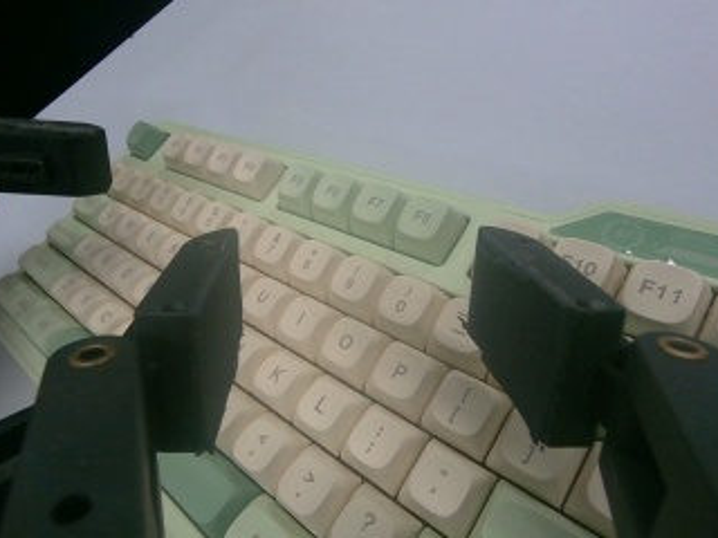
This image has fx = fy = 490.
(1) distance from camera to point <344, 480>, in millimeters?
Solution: Around 124 mm.
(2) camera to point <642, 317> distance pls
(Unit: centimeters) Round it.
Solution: Around 12 cm.
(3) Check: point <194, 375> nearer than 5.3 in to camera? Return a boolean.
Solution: True
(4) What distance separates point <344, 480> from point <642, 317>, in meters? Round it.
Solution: Around 0.08 m.
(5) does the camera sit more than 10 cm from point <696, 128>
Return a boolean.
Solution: True
